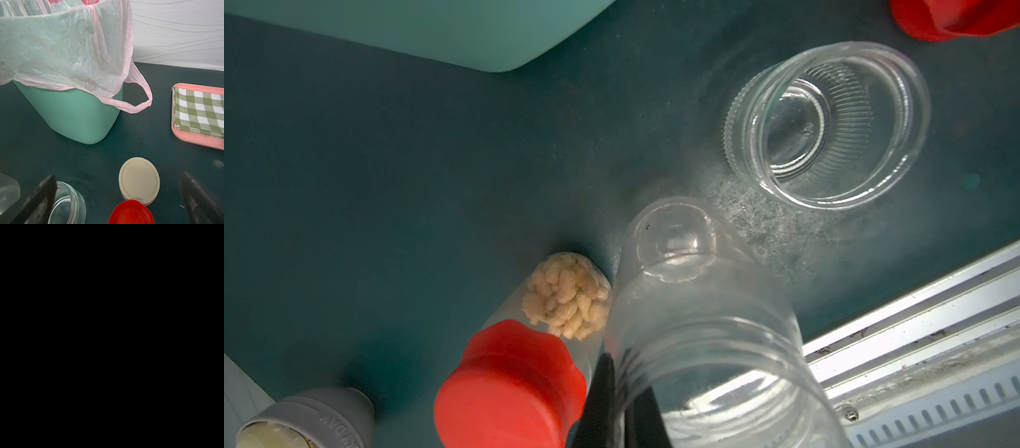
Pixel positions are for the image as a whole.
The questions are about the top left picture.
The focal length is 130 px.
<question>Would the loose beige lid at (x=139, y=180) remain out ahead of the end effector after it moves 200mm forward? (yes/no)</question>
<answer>No</answer>
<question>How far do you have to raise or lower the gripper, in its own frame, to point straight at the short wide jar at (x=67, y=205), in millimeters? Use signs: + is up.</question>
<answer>-172</answer>
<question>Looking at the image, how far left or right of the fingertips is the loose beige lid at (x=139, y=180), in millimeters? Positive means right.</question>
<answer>42</answer>
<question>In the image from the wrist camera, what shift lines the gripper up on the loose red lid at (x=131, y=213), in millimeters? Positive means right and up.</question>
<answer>22, -152</answer>
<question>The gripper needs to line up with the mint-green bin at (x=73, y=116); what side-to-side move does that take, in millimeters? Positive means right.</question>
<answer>-88</answer>
